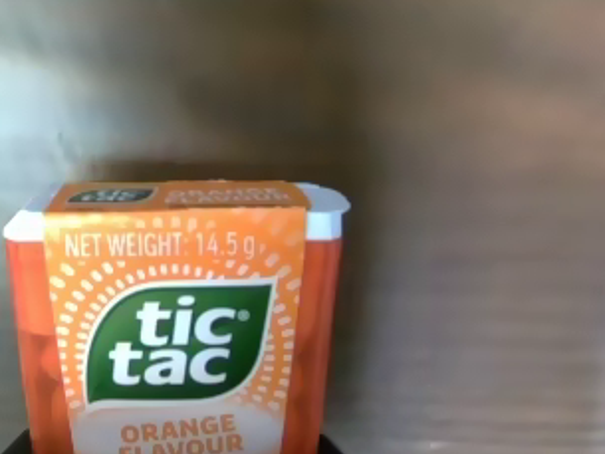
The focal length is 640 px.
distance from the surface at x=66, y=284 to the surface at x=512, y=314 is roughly 81 millimetres
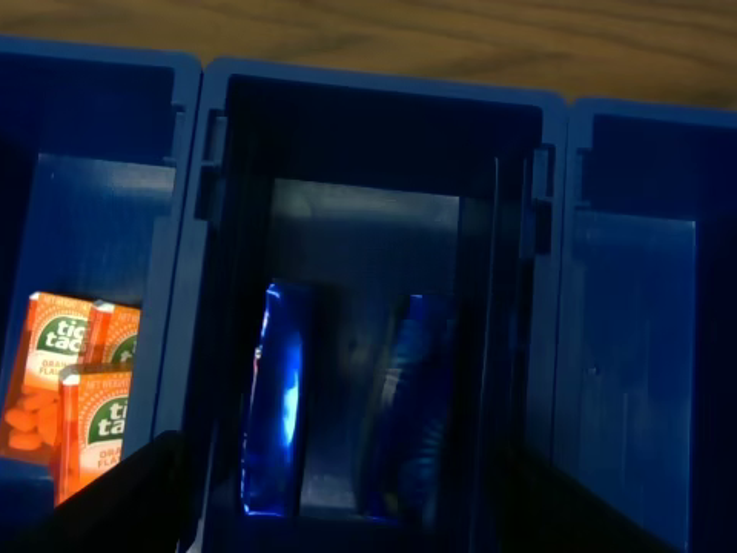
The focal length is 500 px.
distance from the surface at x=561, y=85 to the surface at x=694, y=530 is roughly 194 millimetres
